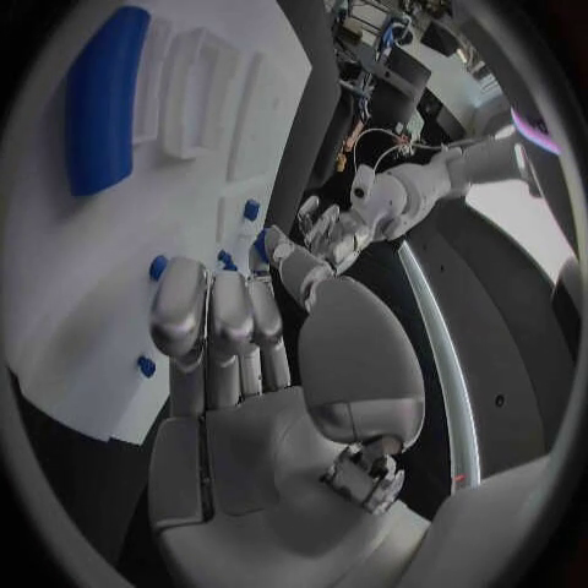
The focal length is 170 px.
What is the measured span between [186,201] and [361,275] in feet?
5.38

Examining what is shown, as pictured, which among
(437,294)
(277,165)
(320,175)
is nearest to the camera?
(277,165)

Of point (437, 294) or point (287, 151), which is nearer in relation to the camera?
point (287, 151)

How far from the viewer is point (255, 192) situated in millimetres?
232

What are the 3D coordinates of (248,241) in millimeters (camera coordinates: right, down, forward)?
(-79, -79, 305)

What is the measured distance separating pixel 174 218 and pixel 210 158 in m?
0.05

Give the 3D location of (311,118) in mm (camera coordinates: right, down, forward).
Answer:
(52, -325, 300)

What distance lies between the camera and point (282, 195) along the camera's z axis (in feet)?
1.28

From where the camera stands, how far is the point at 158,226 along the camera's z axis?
0.10m

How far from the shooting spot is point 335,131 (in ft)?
3.33

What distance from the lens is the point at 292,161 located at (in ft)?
1.10

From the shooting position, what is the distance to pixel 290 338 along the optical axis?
2.829 ft

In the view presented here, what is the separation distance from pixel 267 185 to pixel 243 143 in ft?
0.42

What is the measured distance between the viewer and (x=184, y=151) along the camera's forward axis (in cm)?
7.5

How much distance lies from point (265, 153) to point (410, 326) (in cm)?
191.8

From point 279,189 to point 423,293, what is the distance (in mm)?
2374

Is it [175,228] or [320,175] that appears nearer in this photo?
[175,228]

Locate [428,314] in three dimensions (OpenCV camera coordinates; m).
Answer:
(1.784, 0.218, 1.678)

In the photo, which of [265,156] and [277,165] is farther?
[277,165]

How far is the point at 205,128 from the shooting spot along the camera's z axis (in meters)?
0.09

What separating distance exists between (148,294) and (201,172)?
94 mm

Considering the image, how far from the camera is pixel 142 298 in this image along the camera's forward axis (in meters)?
0.10

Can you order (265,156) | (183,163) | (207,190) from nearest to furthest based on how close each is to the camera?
(183,163) < (207,190) < (265,156)
